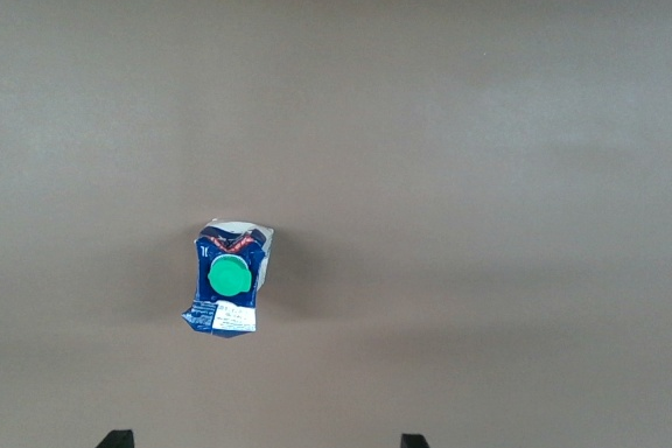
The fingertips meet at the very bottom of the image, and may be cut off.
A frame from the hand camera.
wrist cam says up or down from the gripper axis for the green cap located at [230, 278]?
Up
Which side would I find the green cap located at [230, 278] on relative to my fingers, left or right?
Left
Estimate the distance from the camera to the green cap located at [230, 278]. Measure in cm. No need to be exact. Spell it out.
Thirty-seven centimetres
